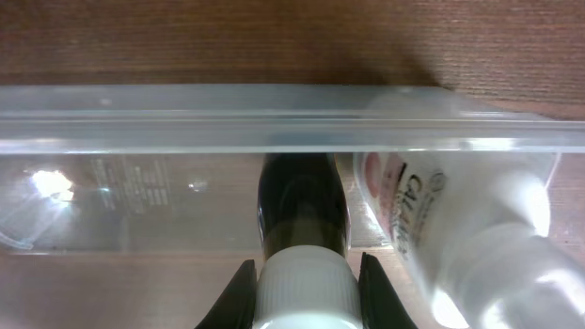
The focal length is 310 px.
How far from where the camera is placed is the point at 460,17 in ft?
0.50

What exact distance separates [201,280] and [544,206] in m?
0.21

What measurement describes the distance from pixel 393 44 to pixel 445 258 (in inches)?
4.51

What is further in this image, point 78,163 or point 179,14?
point 78,163

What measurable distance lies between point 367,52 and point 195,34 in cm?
8.8

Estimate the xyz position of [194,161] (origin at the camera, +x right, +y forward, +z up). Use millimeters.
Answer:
(-59, 182, 2)

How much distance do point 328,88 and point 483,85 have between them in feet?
0.28

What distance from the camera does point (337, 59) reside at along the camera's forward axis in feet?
0.52

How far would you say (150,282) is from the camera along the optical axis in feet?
0.73

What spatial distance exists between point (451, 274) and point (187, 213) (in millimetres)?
161

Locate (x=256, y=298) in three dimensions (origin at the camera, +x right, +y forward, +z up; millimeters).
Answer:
(-9, 71, -32)

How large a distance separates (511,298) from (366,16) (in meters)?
0.13

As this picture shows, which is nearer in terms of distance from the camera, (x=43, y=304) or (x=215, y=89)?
(x=215, y=89)

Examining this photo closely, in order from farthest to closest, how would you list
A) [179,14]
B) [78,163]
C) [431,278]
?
[78,163]
[179,14]
[431,278]

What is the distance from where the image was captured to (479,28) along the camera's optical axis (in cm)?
15.5

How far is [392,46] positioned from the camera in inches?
6.20

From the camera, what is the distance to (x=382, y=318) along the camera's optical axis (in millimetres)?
60

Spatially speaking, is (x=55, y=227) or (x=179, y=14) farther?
(x=55, y=227)

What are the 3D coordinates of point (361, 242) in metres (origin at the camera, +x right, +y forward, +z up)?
(0.048, 0.212, -0.054)

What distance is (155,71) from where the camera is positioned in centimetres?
15.9

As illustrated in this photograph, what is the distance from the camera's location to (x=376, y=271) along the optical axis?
0.07 m

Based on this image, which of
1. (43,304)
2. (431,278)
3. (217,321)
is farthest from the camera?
(43,304)

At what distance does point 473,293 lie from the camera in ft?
0.24
